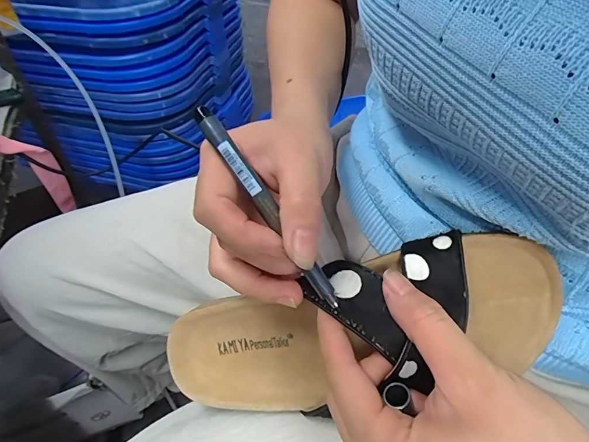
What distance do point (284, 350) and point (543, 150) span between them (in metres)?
0.182

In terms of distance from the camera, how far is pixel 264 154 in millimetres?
198

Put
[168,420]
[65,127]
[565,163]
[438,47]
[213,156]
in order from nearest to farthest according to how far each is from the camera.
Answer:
[565,163] → [438,47] → [213,156] → [168,420] → [65,127]

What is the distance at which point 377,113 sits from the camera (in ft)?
0.904

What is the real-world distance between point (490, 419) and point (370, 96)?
236 millimetres

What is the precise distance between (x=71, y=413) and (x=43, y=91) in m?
0.697

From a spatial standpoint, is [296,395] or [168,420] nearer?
[296,395]

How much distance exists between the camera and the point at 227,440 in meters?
0.227

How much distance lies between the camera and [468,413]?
0.426 ft

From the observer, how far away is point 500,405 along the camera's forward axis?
12.8 cm

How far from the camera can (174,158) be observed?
2.890 ft

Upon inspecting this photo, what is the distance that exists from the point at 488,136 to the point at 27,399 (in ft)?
2.236

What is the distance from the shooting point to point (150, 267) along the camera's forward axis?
353mm

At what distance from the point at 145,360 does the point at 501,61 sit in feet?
1.647

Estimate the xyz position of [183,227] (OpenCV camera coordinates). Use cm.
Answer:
(-10.5, 0.6, 34.8)

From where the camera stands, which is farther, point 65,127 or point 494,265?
point 65,127

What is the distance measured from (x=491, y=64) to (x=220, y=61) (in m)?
0.876

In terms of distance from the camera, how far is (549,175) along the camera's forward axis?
13.3cm

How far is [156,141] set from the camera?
0.823m

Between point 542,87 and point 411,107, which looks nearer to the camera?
point 542,87

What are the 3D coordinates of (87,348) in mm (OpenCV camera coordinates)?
(-231, 142, 413)

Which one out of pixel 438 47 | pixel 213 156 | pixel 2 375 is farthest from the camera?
pixel 2 375

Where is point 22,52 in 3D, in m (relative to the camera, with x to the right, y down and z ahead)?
(-0.579, -0.358, 0.789)
